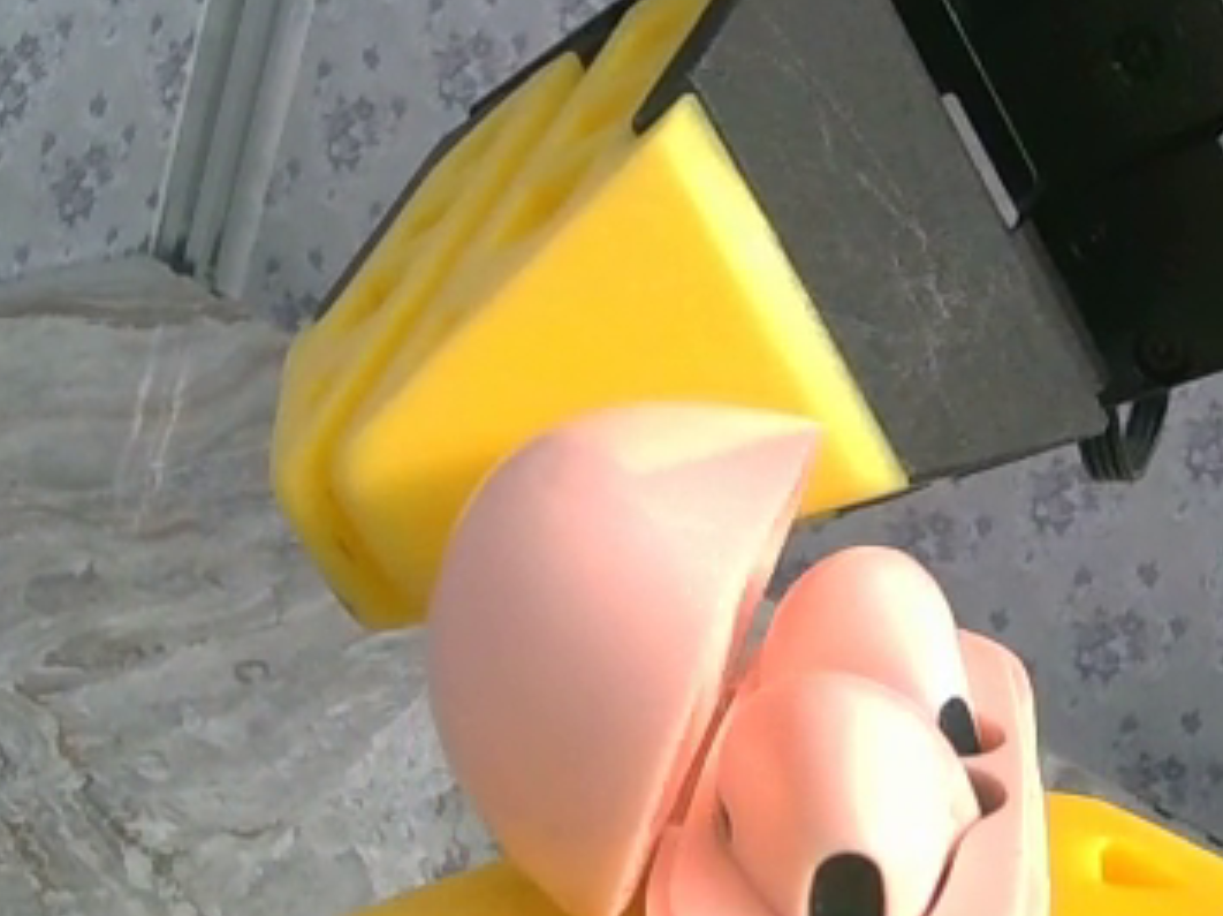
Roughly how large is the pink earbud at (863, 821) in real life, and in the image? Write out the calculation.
Actual span ≈ 1.2 cm
Edge pixels: (721, 747), (944, 863)
Span in pixels = sqrt((944 - 721)^2 + (863 - 747)^2) = 251 px
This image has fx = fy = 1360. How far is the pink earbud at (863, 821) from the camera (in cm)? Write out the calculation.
Distance from the camera = focal length * actual span / span in pixels = 1360 * 1.2 / 251 = 6.5 cm
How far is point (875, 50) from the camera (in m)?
0.123
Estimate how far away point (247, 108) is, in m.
0.803
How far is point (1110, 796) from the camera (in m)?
0.667
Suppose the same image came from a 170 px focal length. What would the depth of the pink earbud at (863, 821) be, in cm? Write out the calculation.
Distance from the camera = focal length * actual span / span in pixels = 170 * 1.2 / 251 = 0.8 cm
